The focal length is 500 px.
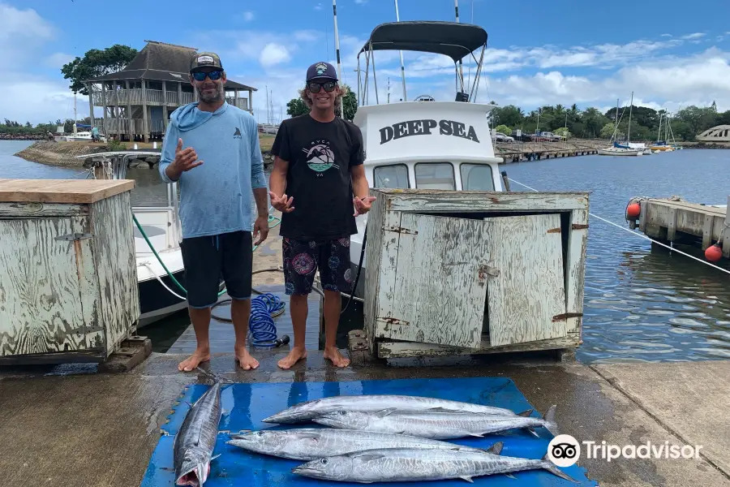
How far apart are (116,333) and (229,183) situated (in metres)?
1.48

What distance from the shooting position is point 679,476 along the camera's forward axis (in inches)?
105

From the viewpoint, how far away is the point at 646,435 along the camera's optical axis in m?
3.04

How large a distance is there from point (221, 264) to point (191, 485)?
1829mm

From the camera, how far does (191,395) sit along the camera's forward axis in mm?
3428

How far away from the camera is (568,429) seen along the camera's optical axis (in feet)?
10.2

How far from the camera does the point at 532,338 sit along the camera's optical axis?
3.87 metres

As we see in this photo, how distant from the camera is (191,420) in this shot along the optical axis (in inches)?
111

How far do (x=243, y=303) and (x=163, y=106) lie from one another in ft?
154

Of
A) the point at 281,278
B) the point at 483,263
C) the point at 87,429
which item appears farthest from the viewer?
the point at 281,278

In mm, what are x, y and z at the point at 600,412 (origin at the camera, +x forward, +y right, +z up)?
(3318, 1550, -1113)

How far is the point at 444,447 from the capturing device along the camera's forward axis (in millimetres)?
2611

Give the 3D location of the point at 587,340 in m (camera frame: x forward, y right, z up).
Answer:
(8.02, 3.54, -1.54)

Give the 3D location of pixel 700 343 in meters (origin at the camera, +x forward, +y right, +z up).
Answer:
(8.20, 5.45, -1.63)

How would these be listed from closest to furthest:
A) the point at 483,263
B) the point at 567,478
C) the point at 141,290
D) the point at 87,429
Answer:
1. the point at 567,478
2. the point at 87,429
3. the point at 483,263
4. the point at 141,290

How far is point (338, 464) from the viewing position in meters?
2.47

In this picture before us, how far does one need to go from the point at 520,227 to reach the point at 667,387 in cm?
158

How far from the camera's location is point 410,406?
304cm

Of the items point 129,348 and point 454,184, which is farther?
point 454,184

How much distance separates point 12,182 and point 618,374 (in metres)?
4.93

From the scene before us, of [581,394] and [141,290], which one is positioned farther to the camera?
[141,290]

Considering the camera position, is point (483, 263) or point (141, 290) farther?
point (141, 290)

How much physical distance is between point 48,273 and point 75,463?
4.61 feet
